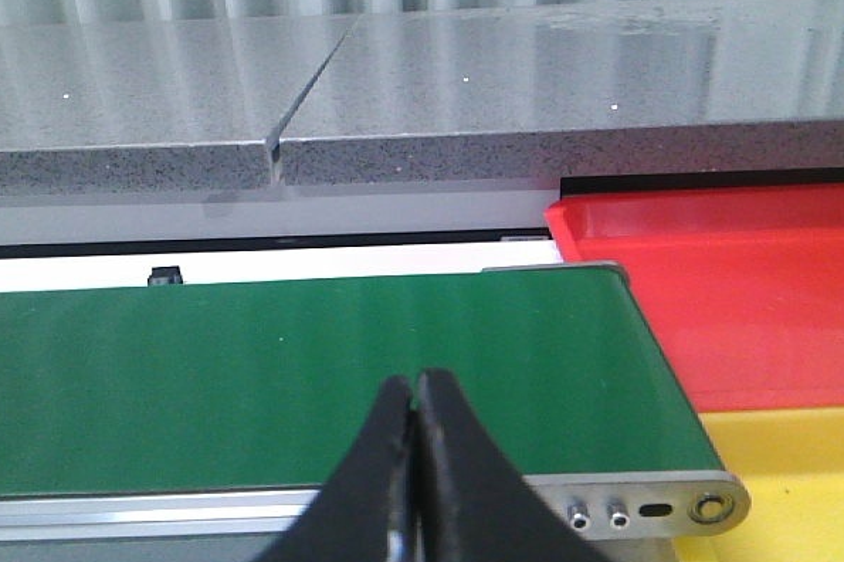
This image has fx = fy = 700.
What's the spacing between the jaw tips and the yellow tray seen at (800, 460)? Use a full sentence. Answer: Measured at the fingertips, my distance to the yellow tray is 291 mm.
